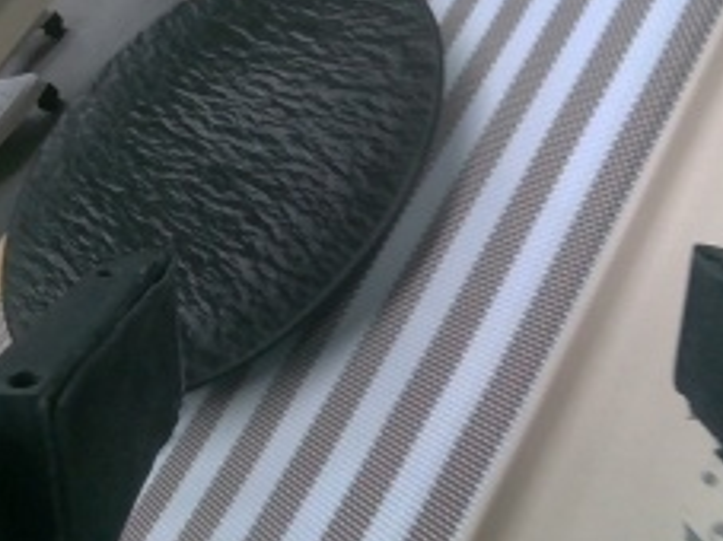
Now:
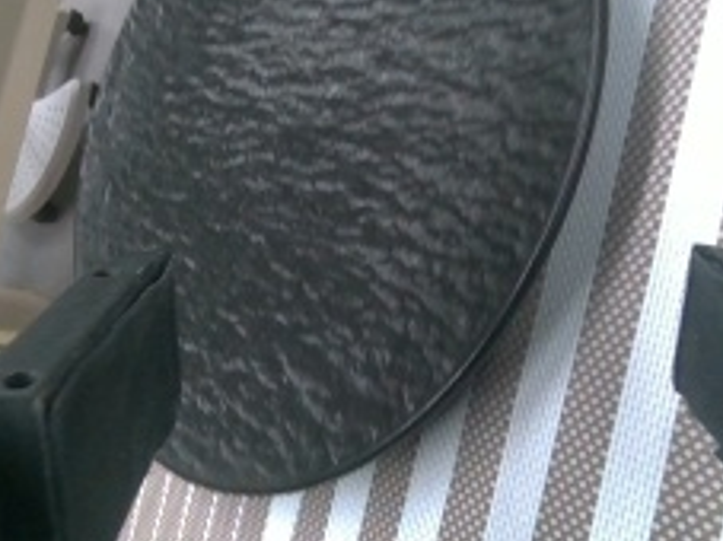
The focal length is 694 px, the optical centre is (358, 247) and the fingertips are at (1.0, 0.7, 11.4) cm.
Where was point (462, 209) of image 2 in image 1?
[310, 246]
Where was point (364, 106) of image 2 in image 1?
[273, 165]
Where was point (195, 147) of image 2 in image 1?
[142, 157]
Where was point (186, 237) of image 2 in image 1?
[111, 218]
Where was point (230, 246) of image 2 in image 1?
[143, 234]
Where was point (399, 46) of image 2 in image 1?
[309, 133]
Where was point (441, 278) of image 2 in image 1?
[282, 285]
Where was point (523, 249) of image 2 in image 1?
[335, 275]
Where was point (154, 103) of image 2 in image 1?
[121, 115]
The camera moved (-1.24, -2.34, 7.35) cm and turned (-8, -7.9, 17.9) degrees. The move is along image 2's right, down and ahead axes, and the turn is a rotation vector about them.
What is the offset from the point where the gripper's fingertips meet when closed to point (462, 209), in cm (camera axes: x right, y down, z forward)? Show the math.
Match in image 1: (310, 246)
Lens distortion: small
Without the rotation = (310, 246) rotated by (8, 7.9, -17.9) degrees = (391, 150)
Disparity in x = 391 - 462 = -71 px
Pixels from centre = 391 - 358 = 33 px
Depth = (focal length · move right - pixels from centre · move ahead) / disparity = (694 · (-1.24) - 33 · 7.35) / (-71) = (-860.56 - 242.55) / (-71) = -1103.11 / (-71) = 15.5 cm
Right of the camera = (x - centre x) · depth / focal length = (462 - 358) · 15.5 / 694 = 2.3 cm
Down from the camera = (y - centre y) · depth / focal length = (209 - 247) · 15.5 / 694 = -0.8 cm
Offset = (right, down, depth) - fingertips = (2.3, -0.8, 15.5) - (1.0, 0.7, 11.4) = (1.3, -1.5, 4.1) cm
Would closing now pinch that exact spot? no
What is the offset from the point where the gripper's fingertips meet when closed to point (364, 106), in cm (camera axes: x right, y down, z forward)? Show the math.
Match in image 1: (273, 165)
Lens distortion: small
Without the rotation = (273, 165) rotated by (8, 7.9, -17.9) degrees = (330, 83)
Disparity in x = 330 - 364 = -34 px
Pixels from centre = 330 - 358 = -28 px
Depth = (focal length · move right - pixels from centre · move ahead) / disparity = (694 · (-1.24) - (-28) · 7.35) / (-34) = (-860.56 - (-205.8)) / (-34) = -654.76 / (-34) = 19.3 cm
Right of the camera = (x - centre x) · depth / focal length = (364 - 358) · 19.3 / 694 = 0.2 cm
Down from the camera = (y - centre y) · depth / focal length = (106 - 247) · 19.3 / 694 = -3.9 cm
Offset = (right, down, depth) - fingertips = (0.2, -3.9, 19.3) - (1.0, 0.7, 11.4) = (-0.8, -4.6, 7.9) cm
Would closing now pinch that exact spot? no
